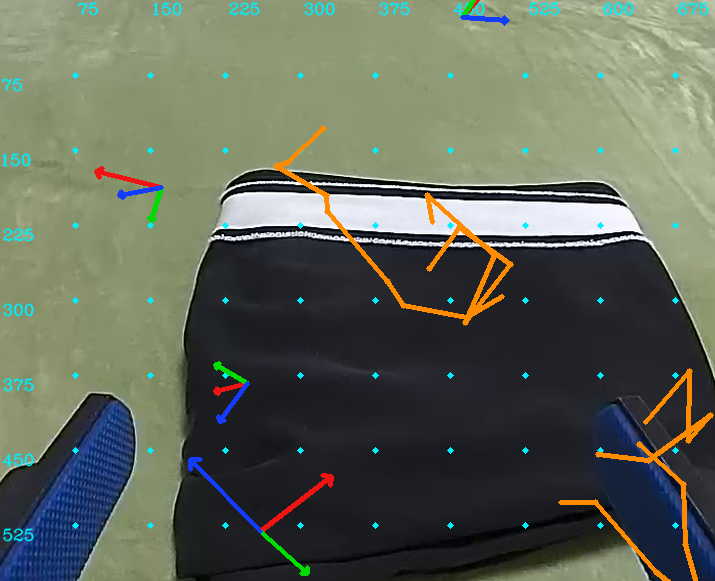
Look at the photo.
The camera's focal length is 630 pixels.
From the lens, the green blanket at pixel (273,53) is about 670 millimeters away.
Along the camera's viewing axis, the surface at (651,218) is 566 millimeters out.
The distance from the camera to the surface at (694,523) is 81 millimeters.
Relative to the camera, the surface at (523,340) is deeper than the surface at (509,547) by 71 millimeters.
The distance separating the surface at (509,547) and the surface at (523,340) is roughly 128 millimeters.
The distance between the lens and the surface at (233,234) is 416 millimeters.
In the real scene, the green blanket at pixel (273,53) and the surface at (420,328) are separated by 434 millimeters, point to point.
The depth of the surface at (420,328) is 373 millimeters.
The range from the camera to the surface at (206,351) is 351 millimeters.
